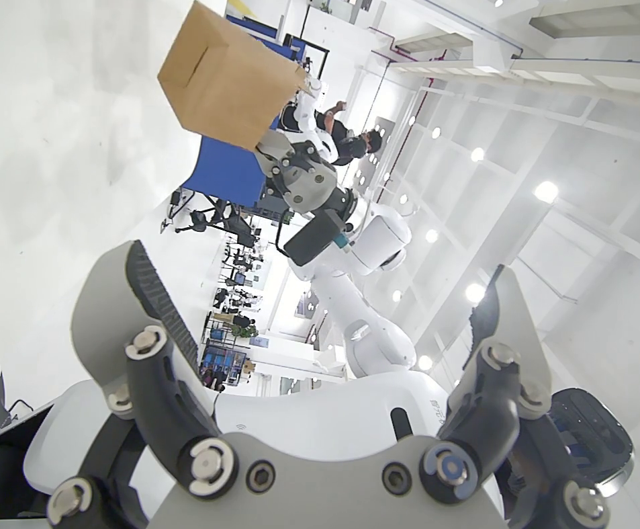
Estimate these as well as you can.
Query: Point to the carton, then give the depth in m.
Result: <224, 85>, 0.28 m
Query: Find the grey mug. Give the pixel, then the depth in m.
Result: No grey mug in view, so I can't say.
